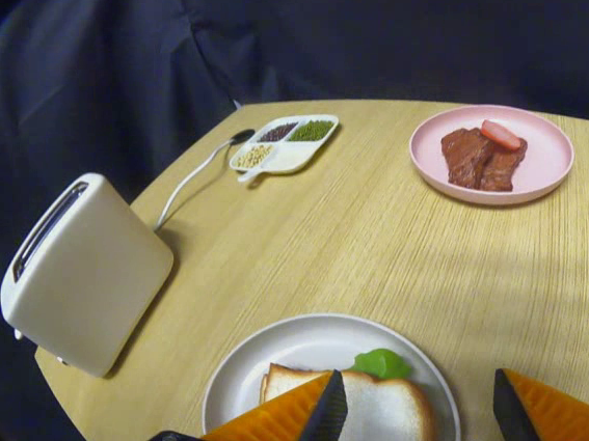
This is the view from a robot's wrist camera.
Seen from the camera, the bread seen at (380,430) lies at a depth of 6.2 in.
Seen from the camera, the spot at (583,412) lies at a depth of 2.5 in.
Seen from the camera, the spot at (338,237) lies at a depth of 13.9 in.
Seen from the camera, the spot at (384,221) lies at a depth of 13.6 in.
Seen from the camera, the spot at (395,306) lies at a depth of 10.5 in.
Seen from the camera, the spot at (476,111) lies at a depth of 16.0 in.
